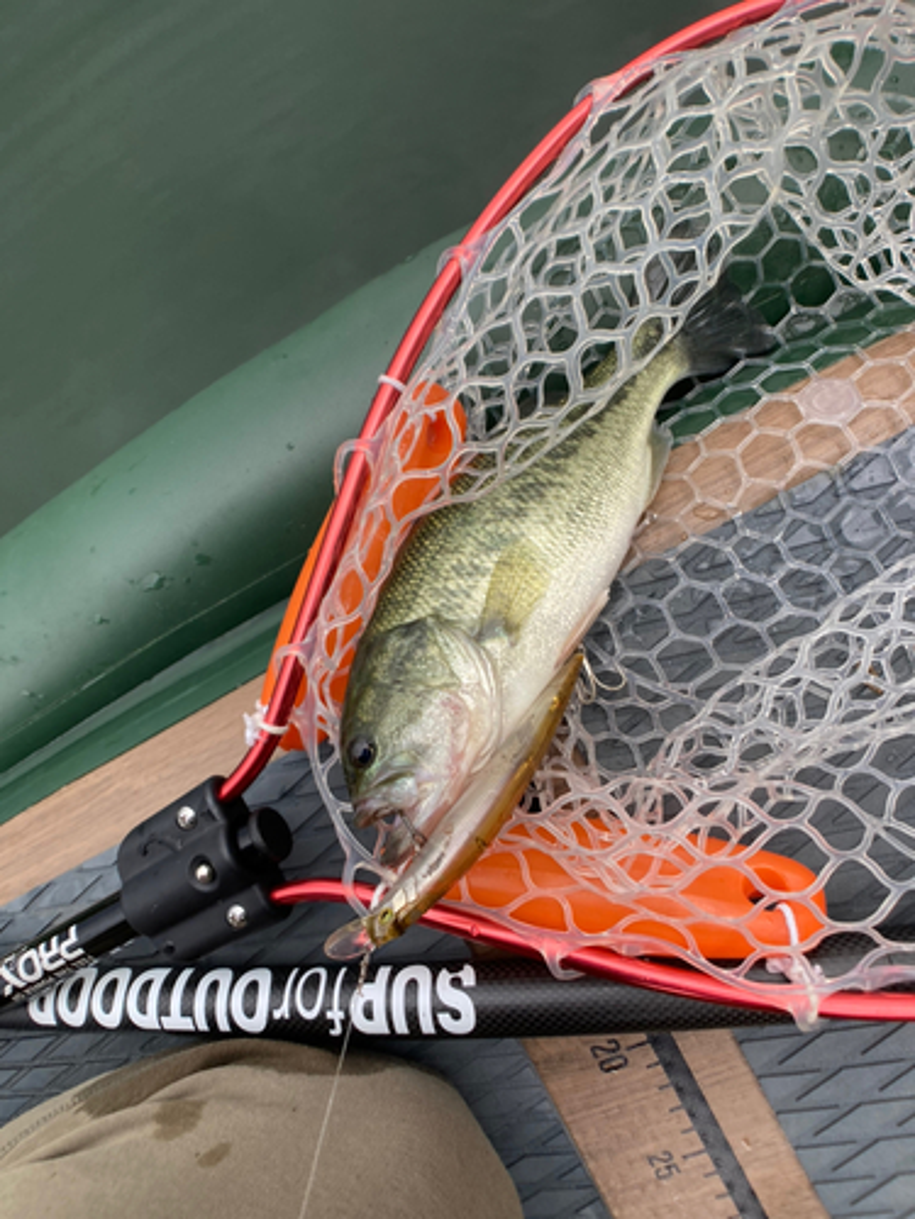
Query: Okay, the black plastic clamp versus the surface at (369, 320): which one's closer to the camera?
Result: The black plastic clamp.
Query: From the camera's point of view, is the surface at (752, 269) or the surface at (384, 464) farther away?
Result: The surface at (752, 269).
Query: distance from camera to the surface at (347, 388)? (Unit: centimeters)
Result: 50.5cm.
